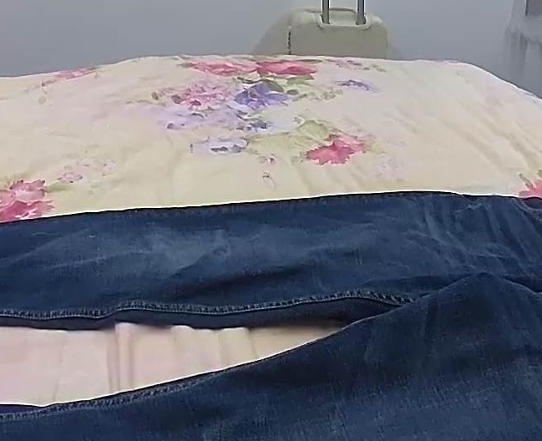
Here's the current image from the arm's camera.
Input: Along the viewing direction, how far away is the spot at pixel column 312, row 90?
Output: Approximately 43.5 in.
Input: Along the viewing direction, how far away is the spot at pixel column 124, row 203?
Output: Approximately 28.1 in.
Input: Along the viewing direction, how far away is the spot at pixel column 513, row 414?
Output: Approximately 16.7 in.
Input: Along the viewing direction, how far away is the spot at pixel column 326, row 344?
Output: Approximately 18.4 in.
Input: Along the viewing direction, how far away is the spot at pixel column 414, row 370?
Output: Approximately 18.0 in.
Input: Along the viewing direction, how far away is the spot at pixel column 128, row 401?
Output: Approximately 16.9 in.
